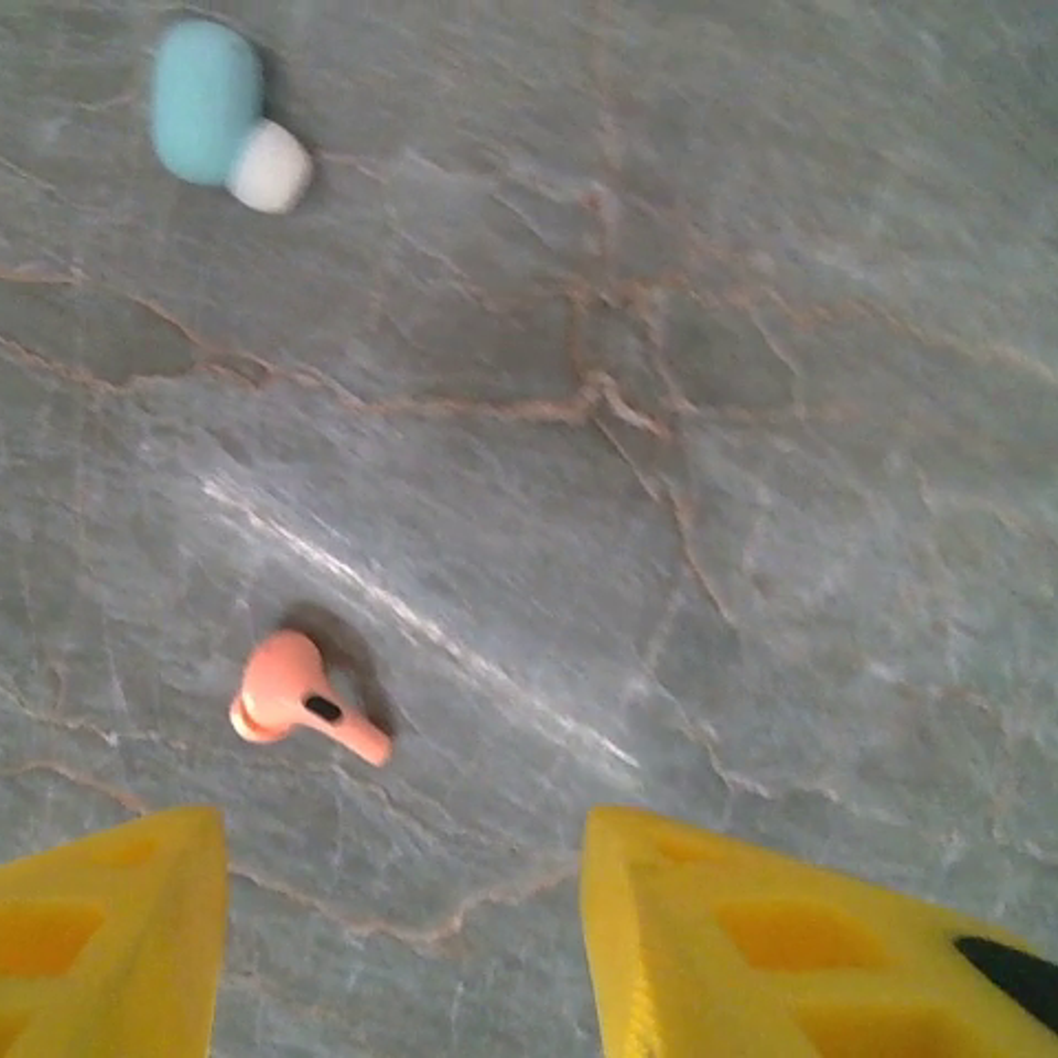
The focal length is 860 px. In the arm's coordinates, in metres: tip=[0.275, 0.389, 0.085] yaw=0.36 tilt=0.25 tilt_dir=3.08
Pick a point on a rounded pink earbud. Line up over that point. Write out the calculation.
Rounded pink earbud: at (287, 693)
Going straight down, the gripper lands at: (486, 600)
Error right in the picture ≈ -0.032 m
Error up in the picture ≈ -0.015 m
Picture right, in the arm's axes = (cos(yaw), sin(yaw)) = (cos(0.36), sin(0.36)) = (0.936, 0.352)
Picture up, in the arm's axes = (-sin(yaw), cos(yaw)) = (-0.352, 0.936)
Move = error right * picture right + error up * picture up = -0.032 * (0.936, 0.352) + (-0.015) * (-0.352, 0.936) = (-0.025, -0.025) m
Target = tip + move = (0.275, 0.389) + (-0.025, -0.025) = (0.250, 0.364) m
Distance to move = sqrt((-0.025)^2 + (-0.025)^2) = 0.035 m
Already lined up (within 0.02 m)? 0.035 >= 0.02, so no
